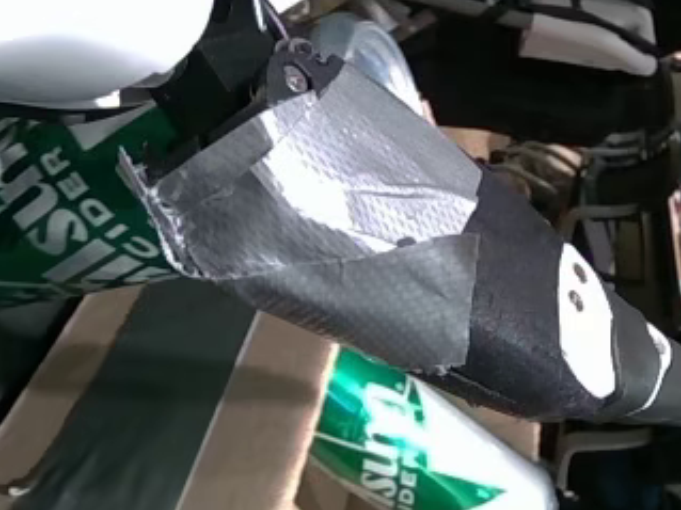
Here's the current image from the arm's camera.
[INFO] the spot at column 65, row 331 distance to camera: 262 millimetres
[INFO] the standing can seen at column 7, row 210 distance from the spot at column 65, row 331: 72 millimetres
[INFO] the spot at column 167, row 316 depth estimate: 251 millimetres
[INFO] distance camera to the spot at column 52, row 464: 218 millimetres
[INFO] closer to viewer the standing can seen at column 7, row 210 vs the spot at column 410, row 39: the standing can seen at column 7, row 210
